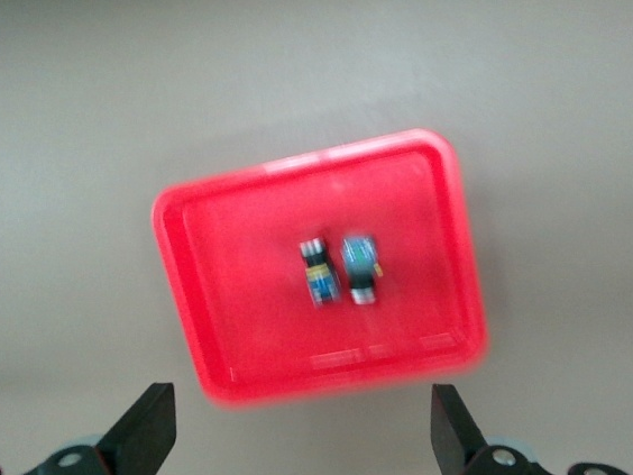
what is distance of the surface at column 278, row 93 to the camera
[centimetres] 47cm
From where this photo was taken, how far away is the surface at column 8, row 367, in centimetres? 58cm
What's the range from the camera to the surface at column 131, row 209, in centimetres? 51cm
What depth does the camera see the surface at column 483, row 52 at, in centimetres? 43cm
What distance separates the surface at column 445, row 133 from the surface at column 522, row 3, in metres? 0.15m
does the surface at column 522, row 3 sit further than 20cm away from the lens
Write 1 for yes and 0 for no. 1
